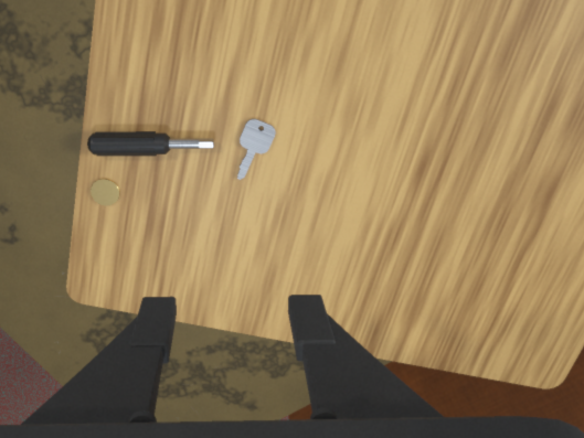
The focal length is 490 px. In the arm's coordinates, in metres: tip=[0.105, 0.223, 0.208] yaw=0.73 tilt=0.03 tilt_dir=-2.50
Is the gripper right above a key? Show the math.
Key: pixel (254, 142)
Going straight down, the gripper lands at: (239, 128)
Offset right in the picture ≈ 0.011 m
Offset up in the picture ≈ -0.010 m
Picture right, in the arm's axes = (cos(yaw), sin(yaw)) = (cos(0.73), sin(0.73)) = (0.745, 0.667)
Picture up, in the arm's axes = (-sin(yaw), cos(yaw)) = (-0.667, 0.745)
Move = offset right × picture right + offset up × picture up = 0.011 × (0.745, 0.667) + (-0.010) × (-0.667, 0.745) = (0.015, 0.000) m
Goal = tip + move = (0.105, 0.223) + (0.015, 0.000) = (0.120, 0.223) m
Length of the move = √(0.015² + 0.000²) = 0.015 m
Lined up (within 0.02 m)? 0.015 < 0.02, so yes
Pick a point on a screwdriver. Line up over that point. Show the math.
Screwdriver: pixel (140, 143)
Going straight down, the gripper lands at: (239, 128)
Offset right in the picture ≈ -0.068 m
Offset up in the picture ≈ -0.007 m
Picture right, in the arm's axes = (cos(yaw), sin(yaw)) = (cos(0.73), sin(0.73)) = (0.745, 0.667)
Picture up, in the arm's axes = (-sin(yaw), cos(yaw)) = (-0.667, 0.745)
Move = offset right × picture right + offset up × picture up = -0.068 × (0.745, 0.667) + (-0.007) × (-0.667, 0.745) = (-0.046, -0.051) m
Goal = tip + move = (0.105, 0.223) + (-0.046, -0.051) = (0.059, 0.172) m
Length of the move = √((-0.046)² + (-0.051)²) = 0.069 m
Lined up to begin with (within 0.02 m)? 0.069 ≥ 0.02, so no
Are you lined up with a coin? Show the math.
Coin: pixel (105, 192)
Going straight down, the gripper lands at: (239, 128)
Offset right in the picture ≈ -0.101 m
Offset up in the picture ≈ -0.049 m
Picture right, in the arm's axes = (cos(yaw), sin(yaw)) = (cos(0.73), sin(0.73)) = (0.745, 0.667)
Picture up, in the arm's axes = (-sin(yaw), cos(yaw)) = (-0.667, 0.745)
Move = offset right × picture right + offset up × picture up = -0.101 × (0.745, 0.667) + (-0.049) × (-0.667, 0.745) = (-0.043, -0.104) m
Goal = tip + move = (0.105, 0.223) + (-0.043, -0.104) = (0.062, 0.119) m
Length of the move = √((-0.043)² + (-0.104)²) = 0.113 m
Lined up (within 0.02 m)? 0.113 ≥ 0.02, so no
